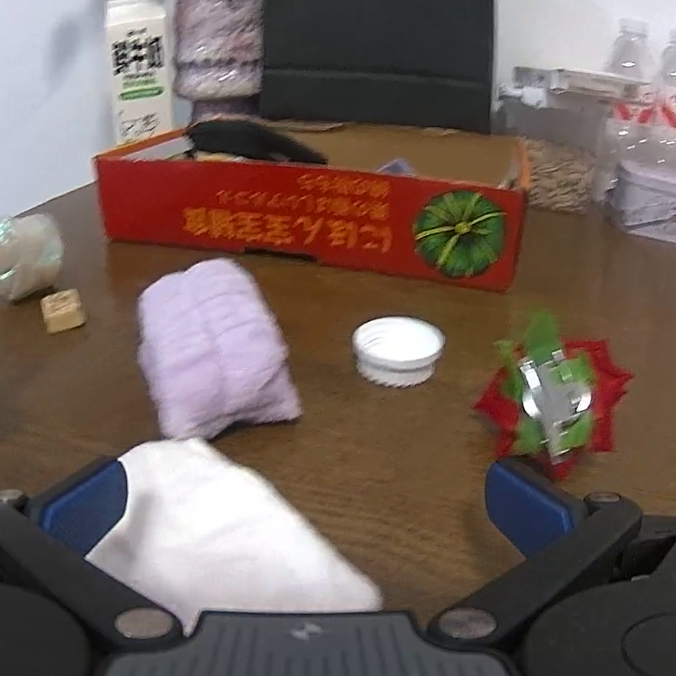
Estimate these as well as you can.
Could you say which is larger in real life, the white cap located at (399, 352) or the purple towel located at (210, 352)? -> the purple towel
Is the purple towel located at (210, 352) closer to the camera than the red box located at (452, 222)? Answer closer if so, farther if not. -> closer
Direction check: does moving the purple towel located at (210, 352) to the white cap located at (399, 352) mean going left or right in the image? -> right
To get the purple towel located at (210, 352) over to the red box located at (452, 222), would it have to go right or left in the image? -> right
Assuming the red box located at (452, 222) stays put, should the white cap located at (399, 352) be carried down or up in the picture to reach it? -> up
